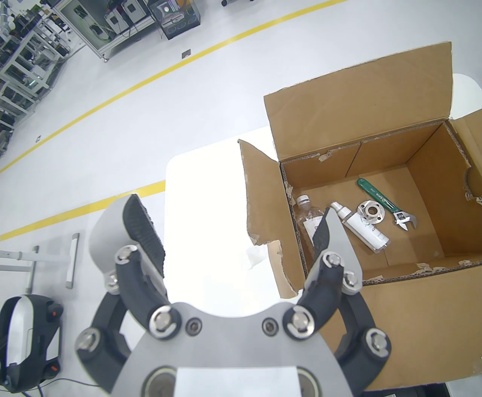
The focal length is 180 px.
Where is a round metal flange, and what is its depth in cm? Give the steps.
Position in the image: (370, 210)
Endpoints: (362, 202), (382, 220)
Span in the image = √((382 − 362)² + (220 − 202)²) = 27 px
True span ≈ 5.6 cm
Depth = focal length × true span / span in the image = 180 × 5.6 / 27 = 37.3 cm
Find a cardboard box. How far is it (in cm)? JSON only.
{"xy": [375, 120], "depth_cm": 30.0}
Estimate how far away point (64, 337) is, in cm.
131.0
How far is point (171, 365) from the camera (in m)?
0.055
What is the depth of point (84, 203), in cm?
171.8
